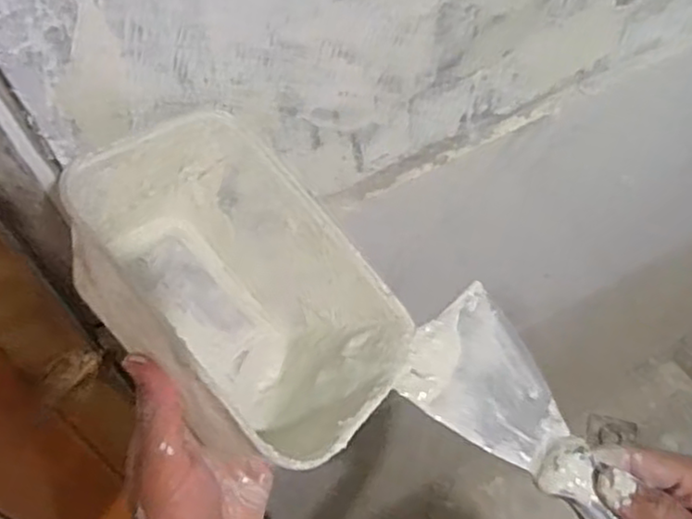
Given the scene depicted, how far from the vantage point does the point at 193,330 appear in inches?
15.20

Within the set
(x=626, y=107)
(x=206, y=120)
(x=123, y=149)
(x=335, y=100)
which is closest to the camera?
(x=123, y=149)

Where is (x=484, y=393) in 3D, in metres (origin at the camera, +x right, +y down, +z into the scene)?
(0.072, 0.070, 0.368)

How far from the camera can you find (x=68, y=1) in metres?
0.315

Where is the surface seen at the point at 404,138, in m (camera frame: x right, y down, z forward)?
(0.043, -0.089, 0.519)

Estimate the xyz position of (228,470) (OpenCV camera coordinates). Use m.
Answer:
(-0.064, 0.115, 0.385)

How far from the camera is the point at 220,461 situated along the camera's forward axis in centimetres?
38.2

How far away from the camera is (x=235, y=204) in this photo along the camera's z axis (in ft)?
1.320

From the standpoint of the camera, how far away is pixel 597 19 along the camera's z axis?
0.528 m

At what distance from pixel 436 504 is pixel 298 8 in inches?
49.40

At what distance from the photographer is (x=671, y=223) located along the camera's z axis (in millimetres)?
1211

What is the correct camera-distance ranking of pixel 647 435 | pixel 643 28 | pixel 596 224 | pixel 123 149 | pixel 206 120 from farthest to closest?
pixel 647 435, pixel 596 224, pixel 643 28, pixel 206 120, pixel 123 149

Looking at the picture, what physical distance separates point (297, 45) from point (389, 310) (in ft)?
0.520

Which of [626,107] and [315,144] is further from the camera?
[626,107]

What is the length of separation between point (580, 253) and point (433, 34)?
94.7 centimetres

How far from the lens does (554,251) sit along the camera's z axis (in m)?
1.315

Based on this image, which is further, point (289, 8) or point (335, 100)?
point (335, 100)

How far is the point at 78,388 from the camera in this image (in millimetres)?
509

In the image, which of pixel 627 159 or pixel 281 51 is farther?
pixel 627 159

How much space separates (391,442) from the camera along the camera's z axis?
1.466 metres

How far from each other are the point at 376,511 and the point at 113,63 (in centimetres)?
126.7

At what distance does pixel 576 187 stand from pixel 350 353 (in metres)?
0.974

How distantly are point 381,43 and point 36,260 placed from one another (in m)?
0.249
